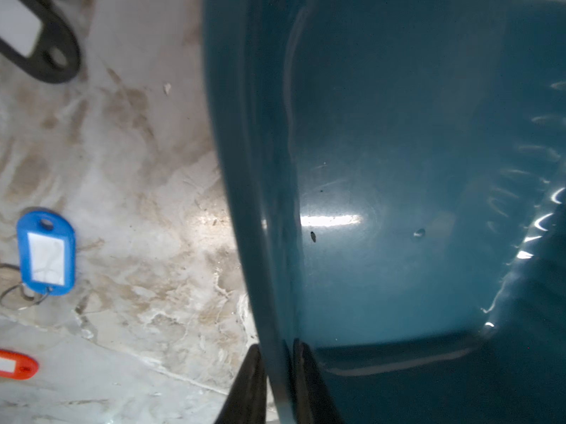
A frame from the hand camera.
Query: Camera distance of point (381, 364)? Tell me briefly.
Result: Close to 17.8 centimeters.
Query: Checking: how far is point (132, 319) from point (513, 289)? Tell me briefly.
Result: Just about 23.4 centimeters.
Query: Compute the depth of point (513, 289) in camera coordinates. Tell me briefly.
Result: It's 14.5 centimeters away.
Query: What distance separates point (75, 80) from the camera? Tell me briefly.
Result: It's 8.7 centimeters away.
